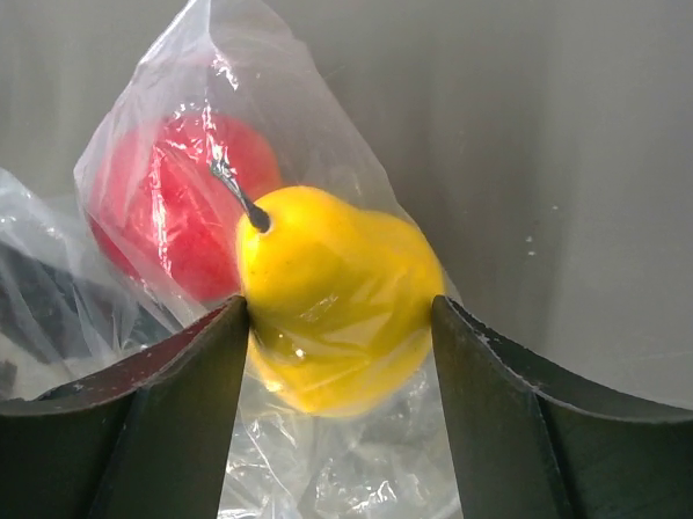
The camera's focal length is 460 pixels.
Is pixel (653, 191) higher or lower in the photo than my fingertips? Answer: Higher.
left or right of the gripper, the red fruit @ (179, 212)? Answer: Left.
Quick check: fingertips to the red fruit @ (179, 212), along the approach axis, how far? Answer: 3.3 centimetres.
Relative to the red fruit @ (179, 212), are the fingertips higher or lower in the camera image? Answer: Lower.
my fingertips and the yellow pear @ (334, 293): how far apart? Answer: 1.3 centimetres.
